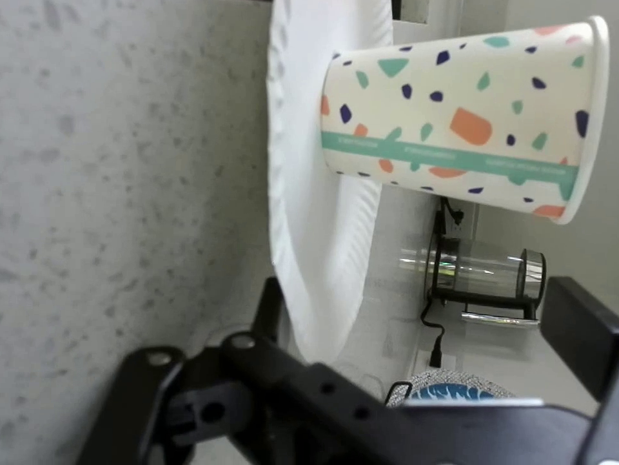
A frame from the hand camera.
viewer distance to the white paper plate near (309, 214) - 21 cm.
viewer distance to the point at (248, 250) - 16 cm.
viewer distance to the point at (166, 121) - 11 cm.
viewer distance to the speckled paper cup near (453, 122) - 18 cm.
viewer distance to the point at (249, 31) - 14 cm.
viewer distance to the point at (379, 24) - 26 cm.
